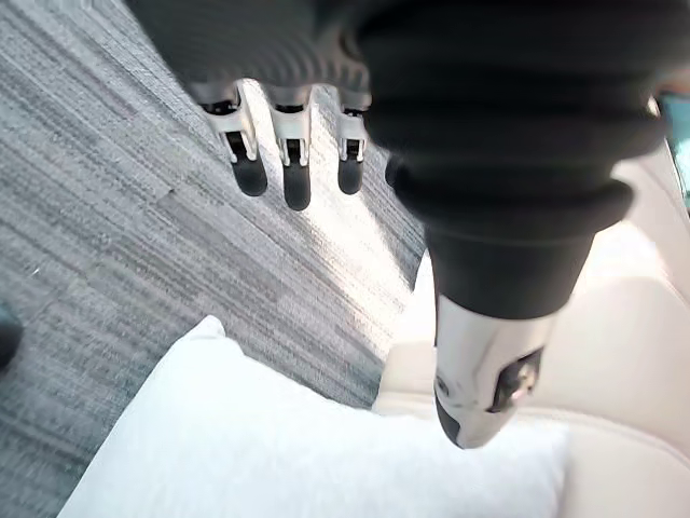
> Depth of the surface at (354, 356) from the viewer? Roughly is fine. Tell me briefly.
Roughly 53 cm from the viewpoint.
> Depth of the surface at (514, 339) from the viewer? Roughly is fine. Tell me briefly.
Roughly 7 cm from the viewpoint.
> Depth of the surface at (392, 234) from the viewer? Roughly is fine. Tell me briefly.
Roughly 67 cm from the viewpoint.
